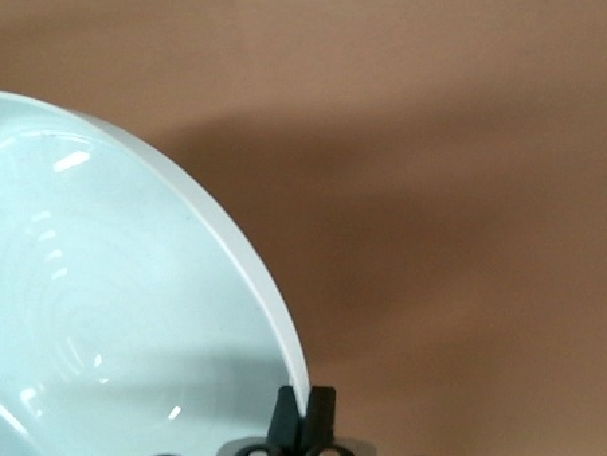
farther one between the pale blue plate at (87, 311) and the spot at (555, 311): The spot at (555, 311).
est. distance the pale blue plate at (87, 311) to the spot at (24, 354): 4 centimetres.
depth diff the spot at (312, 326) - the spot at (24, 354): 19 centimetres.
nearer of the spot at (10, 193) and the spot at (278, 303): The spot at (278, 303).
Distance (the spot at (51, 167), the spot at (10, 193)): 2 centimetres.
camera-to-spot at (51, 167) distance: 18 centimetres.
